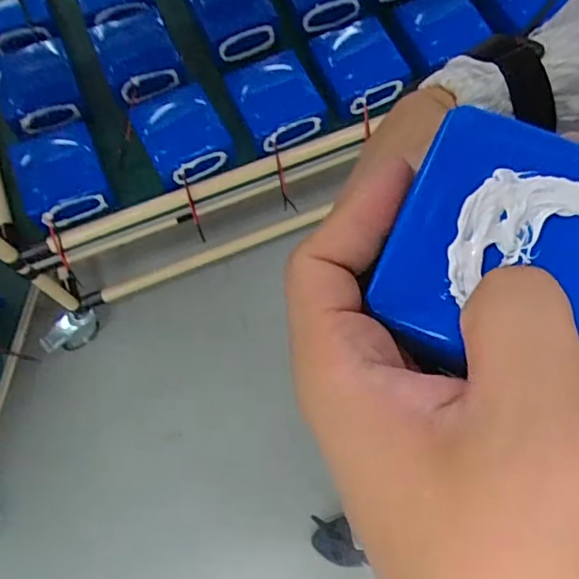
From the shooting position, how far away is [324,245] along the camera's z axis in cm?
17.3

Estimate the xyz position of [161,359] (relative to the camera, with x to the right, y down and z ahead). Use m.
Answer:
(-0.311, 0.169, 1.373)

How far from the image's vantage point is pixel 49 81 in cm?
104.9

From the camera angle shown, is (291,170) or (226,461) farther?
(226,461)

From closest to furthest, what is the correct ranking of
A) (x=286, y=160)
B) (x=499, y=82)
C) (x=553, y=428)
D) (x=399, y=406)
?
1. (x=553, y=428)
2. (x=399, y=406)
3. (x=499, y=82)
4. (x=286, y=160)

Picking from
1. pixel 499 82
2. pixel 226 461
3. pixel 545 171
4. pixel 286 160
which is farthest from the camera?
pixel 226 461

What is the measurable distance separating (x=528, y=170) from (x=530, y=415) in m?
0.083

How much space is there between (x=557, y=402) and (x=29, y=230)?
0.984 metres

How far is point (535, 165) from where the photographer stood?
0.170m

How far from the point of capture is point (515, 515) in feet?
0.378

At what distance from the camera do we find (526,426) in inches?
4.70

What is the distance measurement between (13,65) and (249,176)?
507mm

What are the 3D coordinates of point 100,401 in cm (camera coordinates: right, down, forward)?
(-43.4, 25.7, 129.7)

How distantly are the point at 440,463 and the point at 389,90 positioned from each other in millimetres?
992

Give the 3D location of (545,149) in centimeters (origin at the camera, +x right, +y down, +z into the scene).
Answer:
(7.7, -4.2, 17.0)

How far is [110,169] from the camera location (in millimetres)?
1055

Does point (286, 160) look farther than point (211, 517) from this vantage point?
No

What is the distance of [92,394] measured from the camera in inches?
50.69

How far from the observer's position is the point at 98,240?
3.220 ft

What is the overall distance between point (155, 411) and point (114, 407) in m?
0.099

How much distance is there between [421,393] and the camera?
141 mm

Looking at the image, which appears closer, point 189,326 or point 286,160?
point 286,160

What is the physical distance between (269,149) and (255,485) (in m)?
0.855
